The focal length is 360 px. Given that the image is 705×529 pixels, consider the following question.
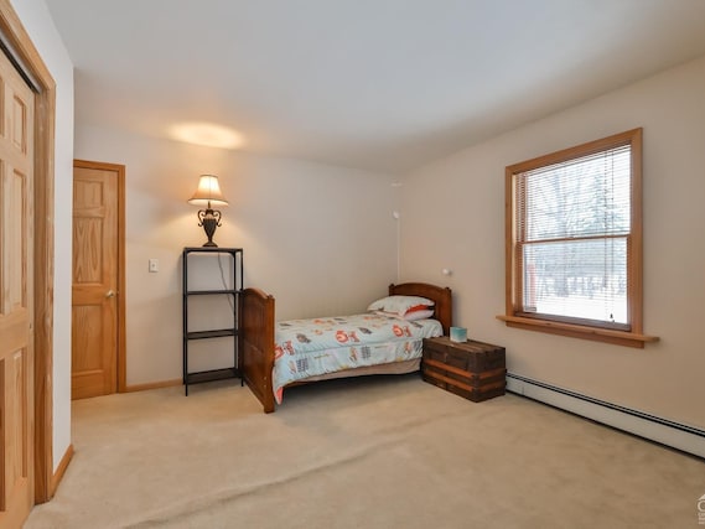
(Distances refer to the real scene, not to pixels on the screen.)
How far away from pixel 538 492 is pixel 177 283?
329cm

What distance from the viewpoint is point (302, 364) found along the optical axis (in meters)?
3.07

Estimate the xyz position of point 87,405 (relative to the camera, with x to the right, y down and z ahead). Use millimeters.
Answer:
(-2184, 1162, 2957)

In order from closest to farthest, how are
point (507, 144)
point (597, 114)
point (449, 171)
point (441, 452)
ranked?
point (441, 452)
point (597, 114)
point (507, 144)
point (449, 171)

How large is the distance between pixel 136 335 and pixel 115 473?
161cm

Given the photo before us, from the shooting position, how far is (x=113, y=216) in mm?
3262

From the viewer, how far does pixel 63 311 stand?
2003 mm

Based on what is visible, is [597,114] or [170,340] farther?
[170,340]

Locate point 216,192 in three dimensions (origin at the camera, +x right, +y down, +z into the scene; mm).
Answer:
(-1279, -673, 3384)

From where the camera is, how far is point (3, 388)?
4.62ft

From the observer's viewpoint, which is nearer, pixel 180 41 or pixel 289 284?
pixel 180 41

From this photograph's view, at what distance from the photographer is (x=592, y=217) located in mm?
2794

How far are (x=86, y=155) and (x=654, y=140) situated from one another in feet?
14.4

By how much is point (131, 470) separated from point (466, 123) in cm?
348

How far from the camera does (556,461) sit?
2.16 meters

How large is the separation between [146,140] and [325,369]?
271 centimetres

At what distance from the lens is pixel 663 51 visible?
2.16m

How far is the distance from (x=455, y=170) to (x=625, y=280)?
1967mm

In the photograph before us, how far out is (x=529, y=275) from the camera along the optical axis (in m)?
3.27

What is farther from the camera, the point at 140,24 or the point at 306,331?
the point at 306,331

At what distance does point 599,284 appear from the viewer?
2.76 m

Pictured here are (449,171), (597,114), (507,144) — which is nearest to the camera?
(597,114)

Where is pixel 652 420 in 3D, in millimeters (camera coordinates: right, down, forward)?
(1966, 1025, 2421)
